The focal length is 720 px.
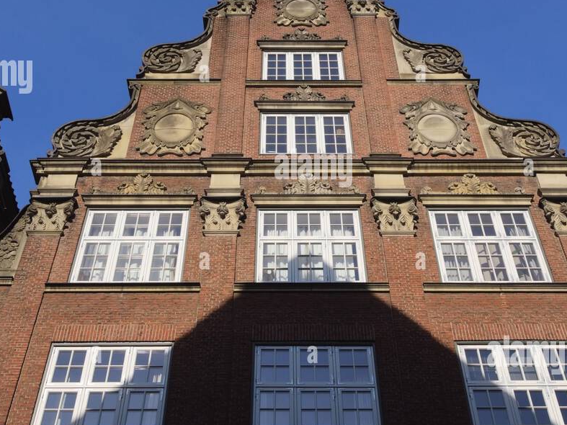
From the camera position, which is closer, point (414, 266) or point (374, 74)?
point (414, 266)

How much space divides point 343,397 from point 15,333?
6.10 meters

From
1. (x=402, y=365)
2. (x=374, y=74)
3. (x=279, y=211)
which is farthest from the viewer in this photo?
(x=374, y=74)

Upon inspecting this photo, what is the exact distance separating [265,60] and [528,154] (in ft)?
25.0

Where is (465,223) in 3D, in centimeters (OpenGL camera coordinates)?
(394, -24, -1551)

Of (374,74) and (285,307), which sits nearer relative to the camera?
(285,307)

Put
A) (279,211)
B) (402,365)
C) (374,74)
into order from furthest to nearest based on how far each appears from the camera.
(374,74) → (279,211) → (402,365)

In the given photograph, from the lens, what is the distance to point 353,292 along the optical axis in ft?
45.8

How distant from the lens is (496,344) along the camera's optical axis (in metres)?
13.2

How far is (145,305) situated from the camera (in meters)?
13.9

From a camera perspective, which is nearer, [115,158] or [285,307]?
[285,307]

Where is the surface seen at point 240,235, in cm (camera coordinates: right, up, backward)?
(-89, -49, -1524)

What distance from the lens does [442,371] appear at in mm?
12611

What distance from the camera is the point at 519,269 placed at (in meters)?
14.6

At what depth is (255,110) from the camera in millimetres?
18352

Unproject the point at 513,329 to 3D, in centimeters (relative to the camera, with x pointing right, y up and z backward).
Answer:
(428, -218, -1336)

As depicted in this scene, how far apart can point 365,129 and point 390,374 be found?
7067 millimetres

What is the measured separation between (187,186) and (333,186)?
10.8ft

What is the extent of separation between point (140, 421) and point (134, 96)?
9414 mm

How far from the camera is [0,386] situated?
1266cm

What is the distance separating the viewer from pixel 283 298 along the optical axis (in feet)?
45.6

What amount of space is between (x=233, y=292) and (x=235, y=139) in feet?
15.6

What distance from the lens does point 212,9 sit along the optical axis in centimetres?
2172
